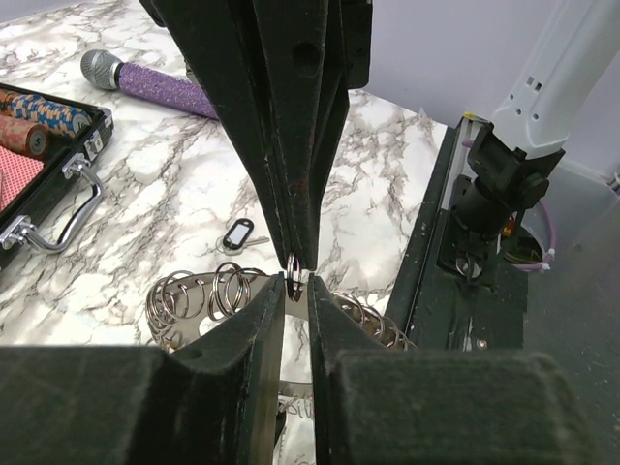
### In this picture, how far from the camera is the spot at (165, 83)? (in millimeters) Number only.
518

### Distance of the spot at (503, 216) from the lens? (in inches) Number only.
18.2

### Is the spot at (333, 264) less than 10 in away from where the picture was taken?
No

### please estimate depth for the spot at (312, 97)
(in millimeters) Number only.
111

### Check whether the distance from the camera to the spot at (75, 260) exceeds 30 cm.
Yes

